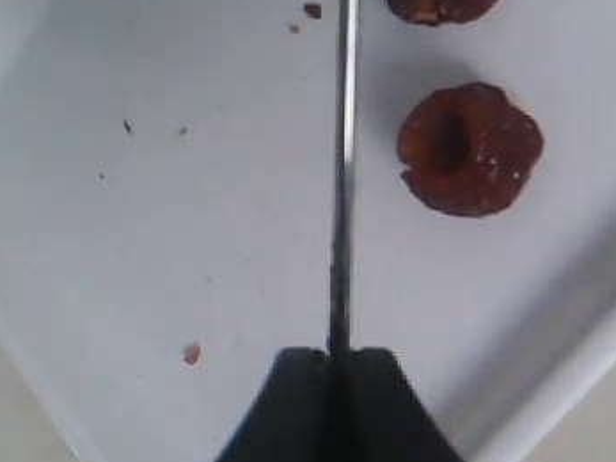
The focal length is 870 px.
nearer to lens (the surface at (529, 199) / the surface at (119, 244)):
The surface at (529, 199).
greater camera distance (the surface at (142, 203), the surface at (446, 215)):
The surface at (142, 203).
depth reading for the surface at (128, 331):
9.3 inches.
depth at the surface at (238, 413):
8.6 inches.
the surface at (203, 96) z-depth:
8.7 inches.
